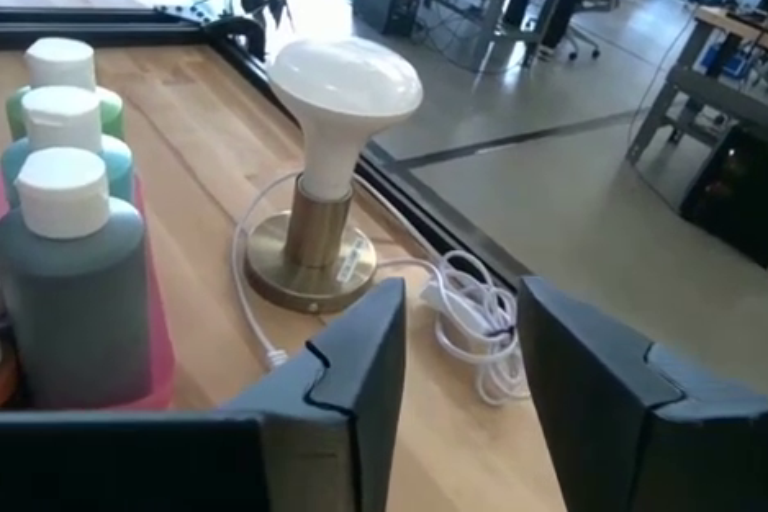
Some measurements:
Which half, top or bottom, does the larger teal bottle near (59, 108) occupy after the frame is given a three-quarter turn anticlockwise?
top

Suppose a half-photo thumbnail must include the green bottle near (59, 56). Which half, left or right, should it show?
left

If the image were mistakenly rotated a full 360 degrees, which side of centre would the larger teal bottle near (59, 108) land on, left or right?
left

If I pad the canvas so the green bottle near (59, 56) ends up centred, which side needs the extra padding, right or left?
left

